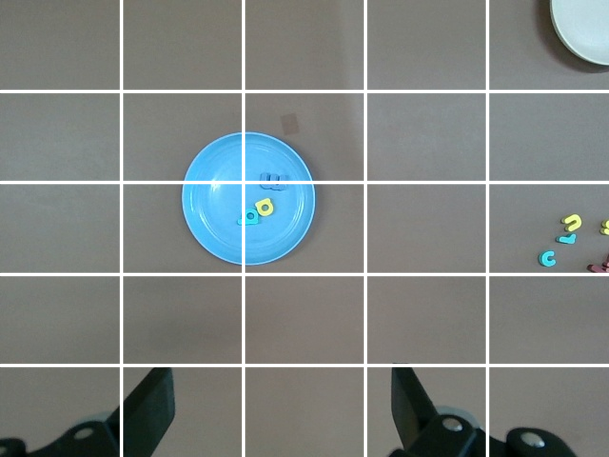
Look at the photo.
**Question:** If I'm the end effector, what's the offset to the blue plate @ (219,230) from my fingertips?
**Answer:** left by 12.5 centimetres, then up by 3.0 centimetres, then forward by 41.1 centimetres

